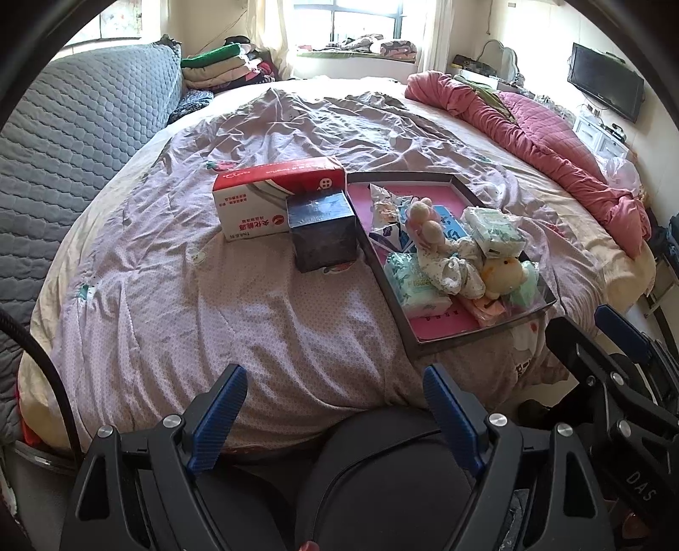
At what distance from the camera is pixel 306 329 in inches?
10.07

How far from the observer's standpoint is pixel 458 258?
248 mm

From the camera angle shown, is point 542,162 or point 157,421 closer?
point 157,421

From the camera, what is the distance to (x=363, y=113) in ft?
2.296

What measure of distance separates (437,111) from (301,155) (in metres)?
0.835

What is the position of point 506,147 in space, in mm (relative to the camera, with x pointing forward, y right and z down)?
(687, 618, -546)

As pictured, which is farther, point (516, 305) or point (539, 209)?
point (539, 209)

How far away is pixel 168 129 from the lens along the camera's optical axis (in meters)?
0.749

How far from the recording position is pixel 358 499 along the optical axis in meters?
0.146

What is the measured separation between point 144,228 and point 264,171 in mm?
246

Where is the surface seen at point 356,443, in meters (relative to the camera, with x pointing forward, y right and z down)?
(0.192, 0.016, 0.122)

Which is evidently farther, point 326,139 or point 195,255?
point 326,139

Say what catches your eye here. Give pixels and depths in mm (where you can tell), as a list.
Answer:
- pink plush toy (426, 227): 244 mm
- dark cube box (323, 231): 282 mm
- pink quilt (551, 153)
- pink floor (441, 331)
- grey quilted headboard (72, 127)
- yellow plush chick (502, 274): 239 mm

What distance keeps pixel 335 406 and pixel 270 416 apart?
0.200ft

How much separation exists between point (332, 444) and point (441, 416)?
15.0 centimetres

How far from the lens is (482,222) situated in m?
0.250

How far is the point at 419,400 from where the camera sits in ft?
0.783

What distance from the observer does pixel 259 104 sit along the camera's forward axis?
1.965ft
